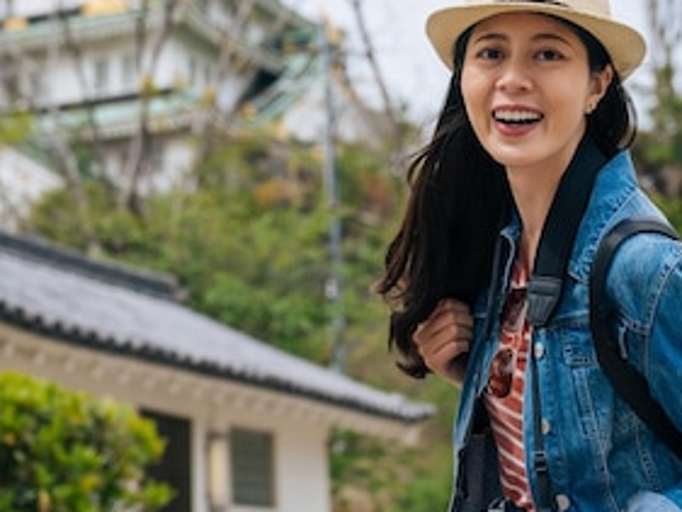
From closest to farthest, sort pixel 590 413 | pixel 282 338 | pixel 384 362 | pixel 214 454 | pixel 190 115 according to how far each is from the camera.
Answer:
pixel 590 413
pixel 214 454
pixel 282 338
pixel 384 362
pixel 190 115

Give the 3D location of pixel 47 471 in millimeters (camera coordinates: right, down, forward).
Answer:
(-1293, 950, 6971)

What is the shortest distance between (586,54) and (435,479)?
17.7m

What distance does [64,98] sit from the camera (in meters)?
32.1

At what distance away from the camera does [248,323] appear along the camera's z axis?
1916 centimetres

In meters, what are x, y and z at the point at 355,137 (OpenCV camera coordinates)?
(0.24, -1.96, 25.90)

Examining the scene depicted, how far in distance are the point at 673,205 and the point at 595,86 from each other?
2011 centimetres

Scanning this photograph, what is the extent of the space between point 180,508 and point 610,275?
10.1 m

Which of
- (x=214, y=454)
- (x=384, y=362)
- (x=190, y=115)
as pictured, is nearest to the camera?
(x=214, y=454)

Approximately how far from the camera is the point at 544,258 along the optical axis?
2.08 m

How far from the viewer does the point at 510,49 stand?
7.01 ft

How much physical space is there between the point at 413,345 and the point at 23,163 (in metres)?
27.4

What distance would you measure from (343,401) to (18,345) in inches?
190

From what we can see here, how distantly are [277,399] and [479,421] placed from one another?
10151 millimetres

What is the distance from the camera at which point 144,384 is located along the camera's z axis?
11.0 m

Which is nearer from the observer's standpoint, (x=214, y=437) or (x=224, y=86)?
(x=214, y=437)

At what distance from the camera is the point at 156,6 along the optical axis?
2966cm

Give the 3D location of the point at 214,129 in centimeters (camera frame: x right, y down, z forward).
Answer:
(-200, -200, 2487)

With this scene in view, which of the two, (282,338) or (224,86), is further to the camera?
(224,86)

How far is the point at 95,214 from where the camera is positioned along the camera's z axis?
2217cm

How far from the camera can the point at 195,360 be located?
10595 millimetres

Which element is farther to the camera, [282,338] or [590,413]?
[282,338]

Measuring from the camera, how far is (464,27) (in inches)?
86.4
